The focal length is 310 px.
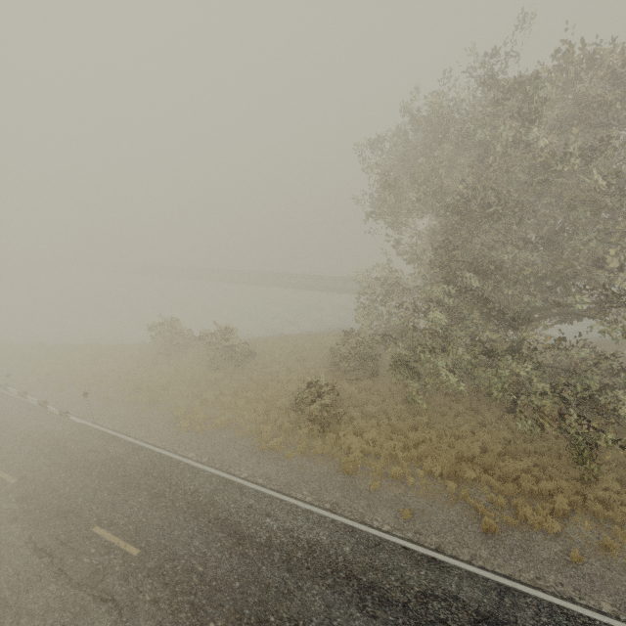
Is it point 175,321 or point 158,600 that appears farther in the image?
point 175,321

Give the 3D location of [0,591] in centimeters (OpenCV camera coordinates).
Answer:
(-929, 827, 930)

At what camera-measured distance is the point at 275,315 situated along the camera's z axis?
32.8 metres

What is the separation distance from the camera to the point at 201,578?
9.33 m

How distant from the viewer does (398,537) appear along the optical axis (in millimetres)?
10359

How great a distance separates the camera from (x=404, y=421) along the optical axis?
15.9 m

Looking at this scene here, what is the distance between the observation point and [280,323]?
30.5 meters

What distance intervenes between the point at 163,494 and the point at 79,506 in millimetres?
3029

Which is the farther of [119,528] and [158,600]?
[119,528]

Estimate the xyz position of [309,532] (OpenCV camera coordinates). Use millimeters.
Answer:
(-115, 7399, 10547)

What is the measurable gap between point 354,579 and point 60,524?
10410 mm

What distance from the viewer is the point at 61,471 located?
13422mm

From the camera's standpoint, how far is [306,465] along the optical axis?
44.4 ft

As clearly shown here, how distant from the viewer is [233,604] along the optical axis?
341 inches

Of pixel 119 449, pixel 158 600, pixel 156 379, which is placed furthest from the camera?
pixel 156 379

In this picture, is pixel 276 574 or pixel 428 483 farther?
pixel 428 483

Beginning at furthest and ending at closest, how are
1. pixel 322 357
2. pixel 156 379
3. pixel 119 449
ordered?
pixel 322 357 → pixel 156 379 → pixel 119 449

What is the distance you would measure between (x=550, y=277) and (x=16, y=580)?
860 inches

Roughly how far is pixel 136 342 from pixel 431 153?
26625 mm

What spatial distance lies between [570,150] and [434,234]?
553 centimetres
